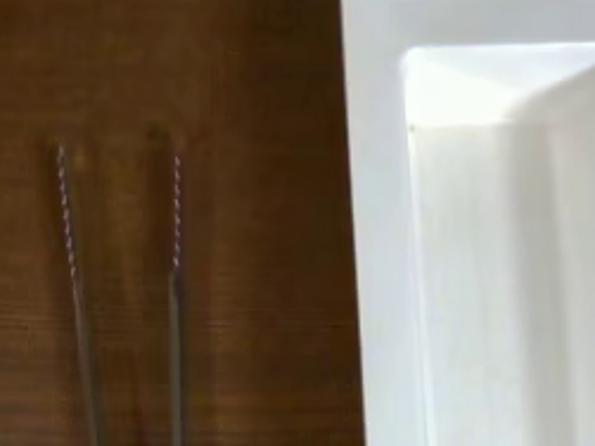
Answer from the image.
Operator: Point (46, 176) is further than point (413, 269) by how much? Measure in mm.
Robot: 52
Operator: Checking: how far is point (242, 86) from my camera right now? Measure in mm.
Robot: 284
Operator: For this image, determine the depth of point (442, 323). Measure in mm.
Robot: 271
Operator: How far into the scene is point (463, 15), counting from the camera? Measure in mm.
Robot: 237
